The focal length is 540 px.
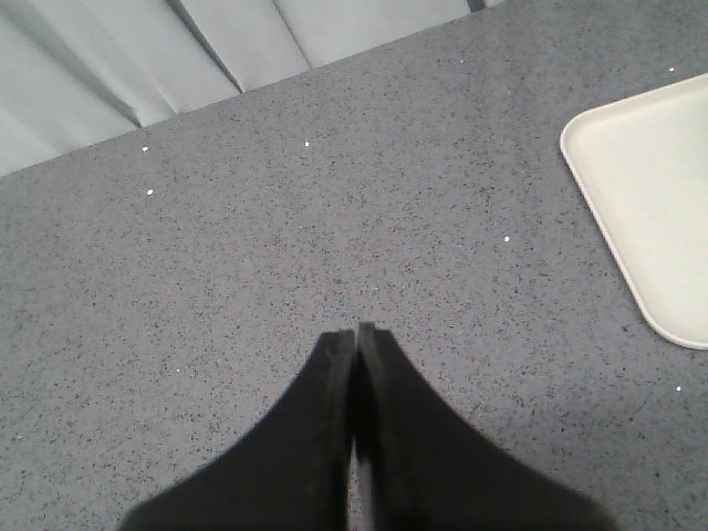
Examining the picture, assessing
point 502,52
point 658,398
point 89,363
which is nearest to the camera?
point 658,398

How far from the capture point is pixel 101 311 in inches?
21.04

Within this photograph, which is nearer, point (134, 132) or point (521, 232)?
point (521, 232)

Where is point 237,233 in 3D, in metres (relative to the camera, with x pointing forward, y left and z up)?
(0.535, 0.116, 0.007)

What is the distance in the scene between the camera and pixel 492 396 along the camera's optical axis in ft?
1.224

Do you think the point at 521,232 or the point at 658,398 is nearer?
the point at 658,398

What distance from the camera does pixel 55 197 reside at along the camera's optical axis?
660mm

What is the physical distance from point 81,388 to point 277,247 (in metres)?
0.214

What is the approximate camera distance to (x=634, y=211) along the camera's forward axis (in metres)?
0.415

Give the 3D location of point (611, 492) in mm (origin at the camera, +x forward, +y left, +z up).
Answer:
(322, -151, -148)

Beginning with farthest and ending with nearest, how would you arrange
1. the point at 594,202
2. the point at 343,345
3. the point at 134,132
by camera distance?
the point at 134,132, the point at 594,202, the point at 343,345

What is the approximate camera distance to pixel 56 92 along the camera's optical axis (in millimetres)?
631

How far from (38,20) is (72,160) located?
0.184 metres

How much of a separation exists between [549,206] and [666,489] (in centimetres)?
21.5

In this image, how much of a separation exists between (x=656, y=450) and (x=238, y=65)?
0.544 metres

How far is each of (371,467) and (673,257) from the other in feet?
1.215

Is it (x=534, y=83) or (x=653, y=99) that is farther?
(x=534, y=83)

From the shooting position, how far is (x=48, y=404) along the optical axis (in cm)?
49.2

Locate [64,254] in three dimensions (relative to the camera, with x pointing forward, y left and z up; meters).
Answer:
(0.597, 0.317, -0.015)

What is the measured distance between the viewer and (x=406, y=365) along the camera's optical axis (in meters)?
0.101

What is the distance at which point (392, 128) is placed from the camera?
54.9 centimetres

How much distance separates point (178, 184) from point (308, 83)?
0.615 ft

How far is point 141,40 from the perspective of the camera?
58.4cm
